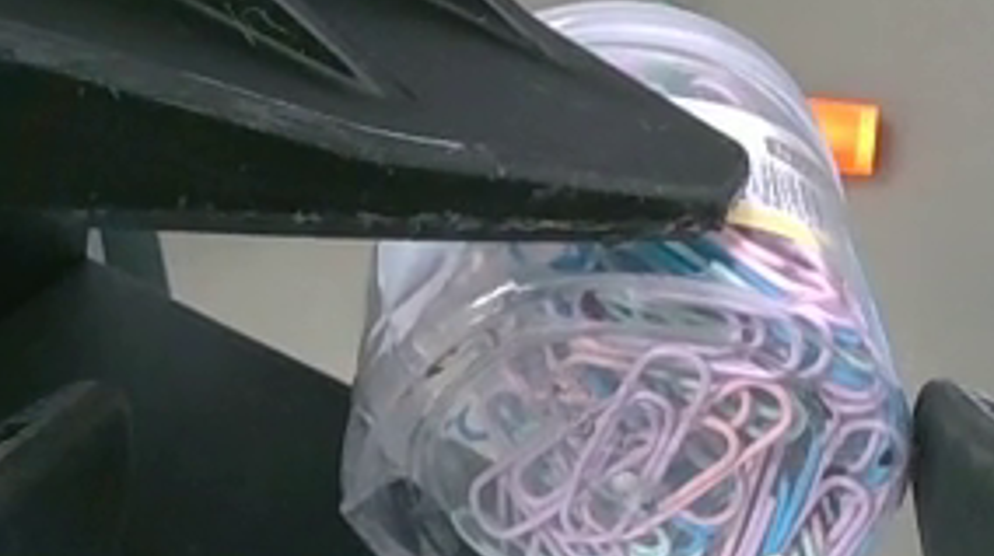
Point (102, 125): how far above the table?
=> About 16.0 inches.
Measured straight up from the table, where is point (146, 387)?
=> About 13.6 inches.
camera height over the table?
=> About 19.2 inches.
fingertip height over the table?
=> About 13.8 inches.
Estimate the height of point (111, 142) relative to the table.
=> About 16.0 inches.
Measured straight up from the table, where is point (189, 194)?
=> About 15.7 inches.
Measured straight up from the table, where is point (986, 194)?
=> About 0.0 inches.
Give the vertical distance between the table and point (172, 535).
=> About 14.0 inches.
